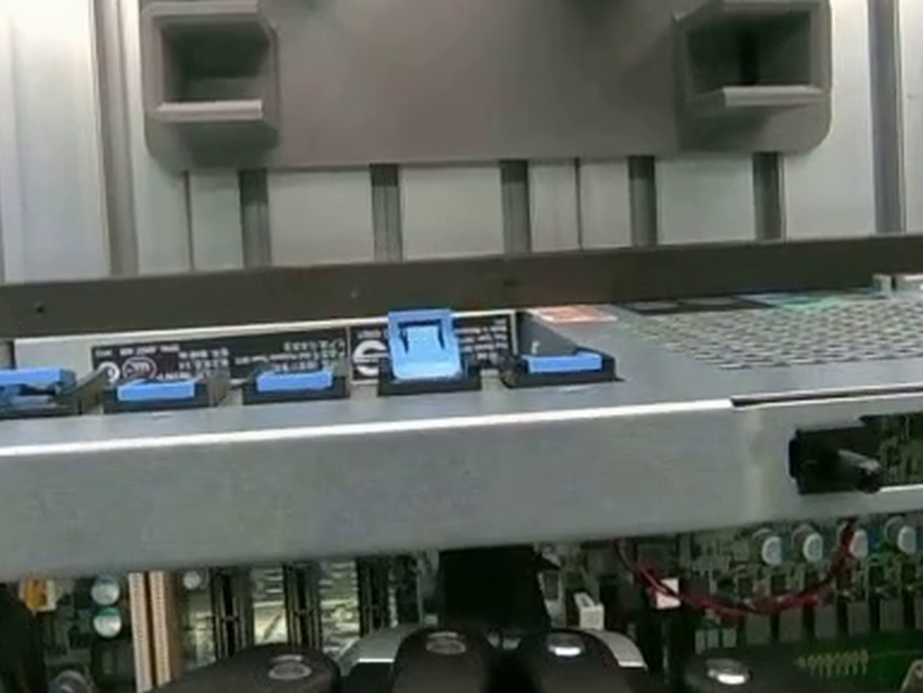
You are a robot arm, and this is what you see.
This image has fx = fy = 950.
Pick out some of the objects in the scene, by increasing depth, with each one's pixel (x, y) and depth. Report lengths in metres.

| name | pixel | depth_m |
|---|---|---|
| black connector | [821, 459] | 0.125 |
| black connector | [267, 387] | 0.140 |
| black connector | [181, 392] | 0.141 |
| blue plastic latch | [171, 389] | 0.141 |
| blue plastic latch | [267, 382] | 0.141 |
| black connector | [574, 368] | 0.144 |
| black connector | [389, 384] | 0.144 |
| blue plastic latch | [581, 360] | 0.145 |
| blue plastic latch | [423, 344] | 0.159 |

